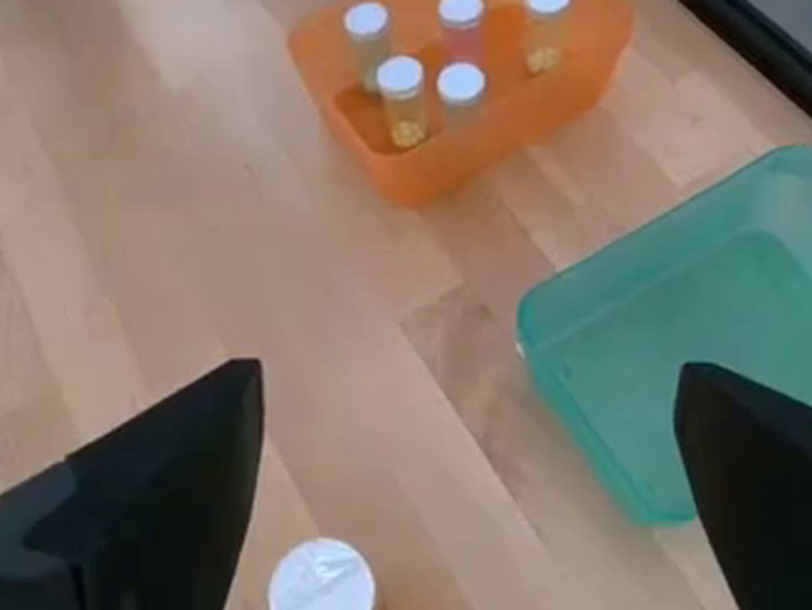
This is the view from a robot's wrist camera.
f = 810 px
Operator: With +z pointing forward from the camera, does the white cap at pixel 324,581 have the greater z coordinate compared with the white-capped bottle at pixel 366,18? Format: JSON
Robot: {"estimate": "no"}
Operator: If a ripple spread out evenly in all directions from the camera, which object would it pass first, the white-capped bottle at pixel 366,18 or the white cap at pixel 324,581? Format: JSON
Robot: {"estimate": "the white cap"}
